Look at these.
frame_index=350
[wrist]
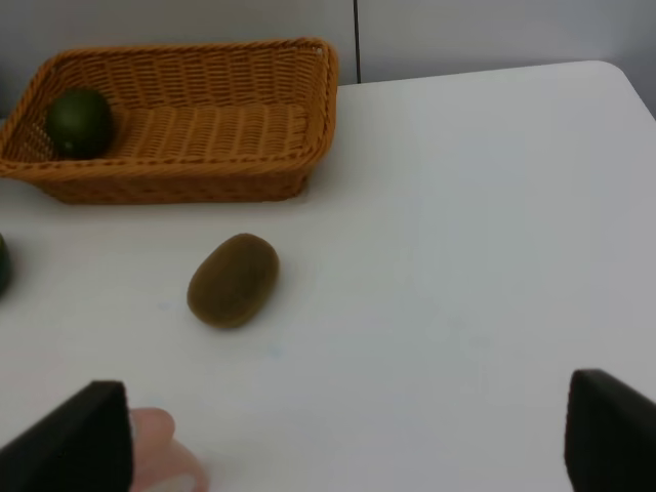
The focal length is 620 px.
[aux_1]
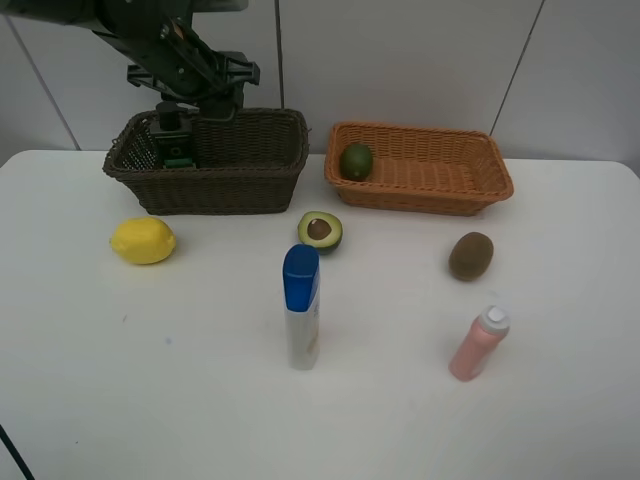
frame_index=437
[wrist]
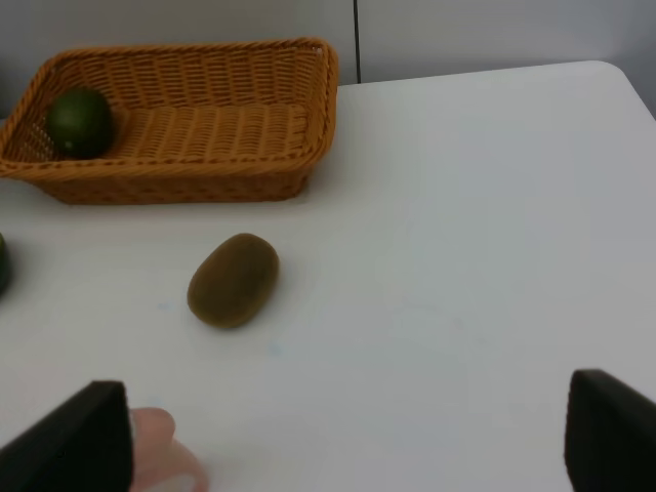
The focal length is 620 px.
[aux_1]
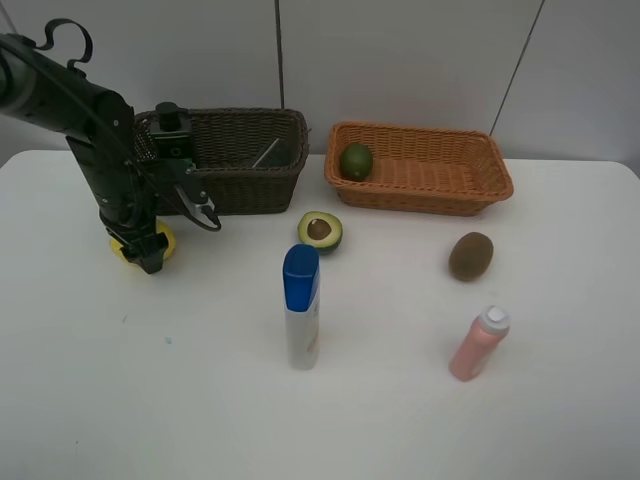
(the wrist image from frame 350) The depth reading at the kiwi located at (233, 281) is 45.5 cm.
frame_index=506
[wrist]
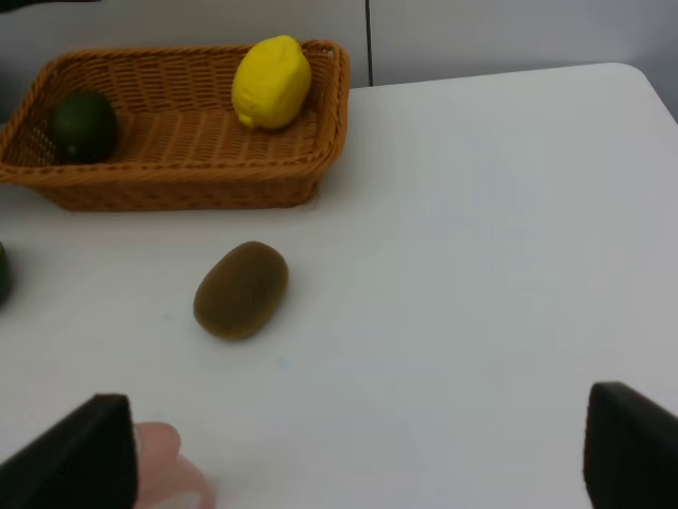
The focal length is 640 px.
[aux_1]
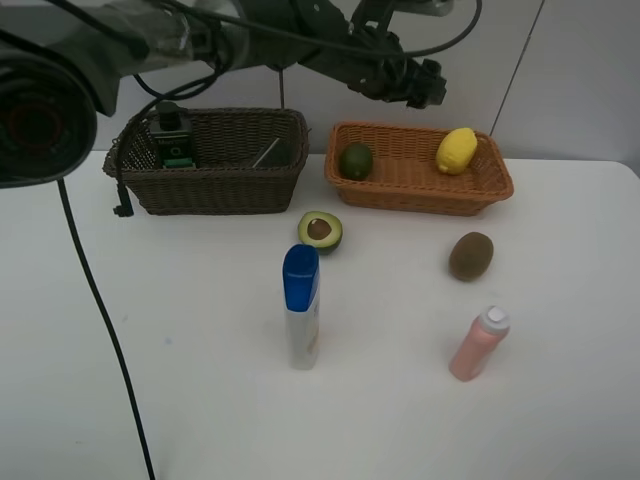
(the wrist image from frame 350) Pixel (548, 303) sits 45.9 cm from the camera.
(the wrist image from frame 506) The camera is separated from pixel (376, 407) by 42.0 cm.
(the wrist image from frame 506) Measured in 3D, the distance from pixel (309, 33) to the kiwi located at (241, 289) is 31.9 cm.
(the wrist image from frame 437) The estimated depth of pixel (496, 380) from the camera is 42.0 cm.
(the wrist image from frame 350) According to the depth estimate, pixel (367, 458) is 39.1 cm from the camera.
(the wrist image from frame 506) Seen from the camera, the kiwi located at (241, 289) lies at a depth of 45.5 cm.
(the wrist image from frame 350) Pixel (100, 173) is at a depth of 51.2 cm.
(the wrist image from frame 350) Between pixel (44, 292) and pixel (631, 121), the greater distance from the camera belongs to pixel (631, 121).
